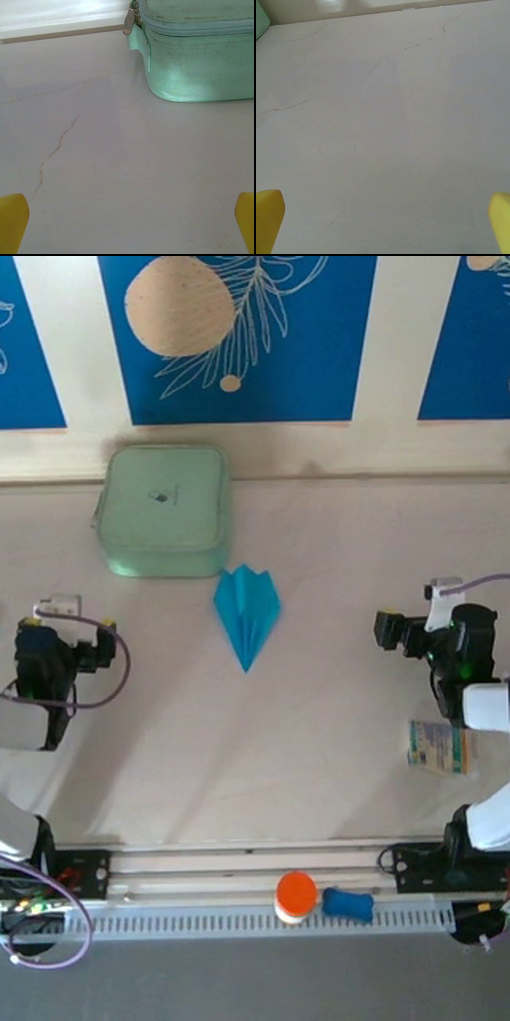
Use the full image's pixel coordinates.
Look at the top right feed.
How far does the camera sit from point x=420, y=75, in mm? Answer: About 244 millimetres.
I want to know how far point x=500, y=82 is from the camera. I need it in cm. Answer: About 21.6 centimetres.
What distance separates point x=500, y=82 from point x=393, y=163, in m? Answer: About 0.143 metres.
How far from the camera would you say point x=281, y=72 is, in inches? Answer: About 12.0 inches.
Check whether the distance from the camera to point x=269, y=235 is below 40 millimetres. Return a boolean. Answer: False
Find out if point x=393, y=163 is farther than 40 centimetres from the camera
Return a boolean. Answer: False
